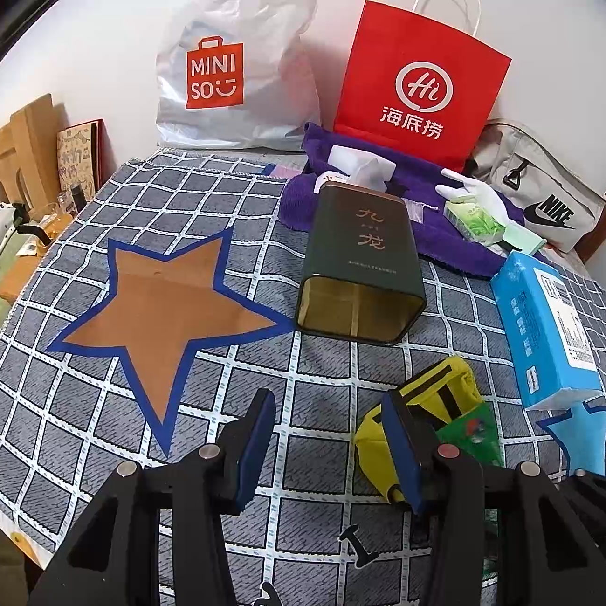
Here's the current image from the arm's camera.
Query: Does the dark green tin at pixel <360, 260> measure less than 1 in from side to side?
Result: No.
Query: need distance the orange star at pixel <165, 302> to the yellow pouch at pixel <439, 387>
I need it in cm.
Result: Somewhere around 21.1 cm.
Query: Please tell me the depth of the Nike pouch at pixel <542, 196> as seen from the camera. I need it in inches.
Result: 14.6 in or so.
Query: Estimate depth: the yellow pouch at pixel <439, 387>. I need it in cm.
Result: That's 18.5 cm.
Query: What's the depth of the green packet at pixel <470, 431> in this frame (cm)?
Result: Roughly 15.1 cm from the viewpoint.
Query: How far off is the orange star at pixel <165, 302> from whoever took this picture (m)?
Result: Estimated at 0.195 m.
